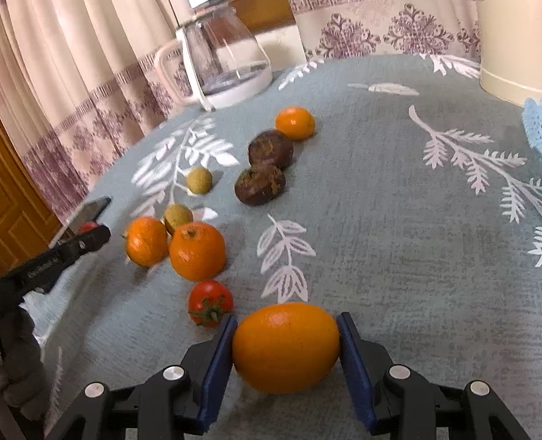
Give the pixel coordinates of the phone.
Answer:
(84, 218)

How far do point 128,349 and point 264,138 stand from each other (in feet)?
0.670

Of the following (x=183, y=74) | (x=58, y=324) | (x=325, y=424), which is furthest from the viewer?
(x=183, y=74)

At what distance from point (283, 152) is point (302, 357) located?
0.602ft

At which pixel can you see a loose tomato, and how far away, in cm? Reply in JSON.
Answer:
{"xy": [210, 304], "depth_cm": 13.9}

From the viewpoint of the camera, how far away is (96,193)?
0.395 metres

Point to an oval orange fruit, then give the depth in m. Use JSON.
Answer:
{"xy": [286, 348], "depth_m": 0.091}

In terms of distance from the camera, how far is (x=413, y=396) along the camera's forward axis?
2.19 inches

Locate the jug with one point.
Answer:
(519, 38)

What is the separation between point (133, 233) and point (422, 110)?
0.971ft

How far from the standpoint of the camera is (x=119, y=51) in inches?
24.88

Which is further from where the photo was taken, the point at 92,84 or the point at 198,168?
the point at 92,84

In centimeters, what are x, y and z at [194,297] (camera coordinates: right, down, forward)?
(-4.2, 4.1, 14.3)

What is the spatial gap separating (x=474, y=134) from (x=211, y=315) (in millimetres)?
258

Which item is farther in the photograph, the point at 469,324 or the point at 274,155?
the point at 274,155

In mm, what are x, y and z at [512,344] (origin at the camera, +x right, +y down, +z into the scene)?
(110, 53, 80)

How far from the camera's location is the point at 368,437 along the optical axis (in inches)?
3.14

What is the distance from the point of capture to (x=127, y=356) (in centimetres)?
14.9

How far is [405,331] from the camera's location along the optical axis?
4.31 inches

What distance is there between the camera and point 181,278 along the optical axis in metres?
0.187

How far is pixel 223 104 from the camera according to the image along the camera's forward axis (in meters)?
0.471
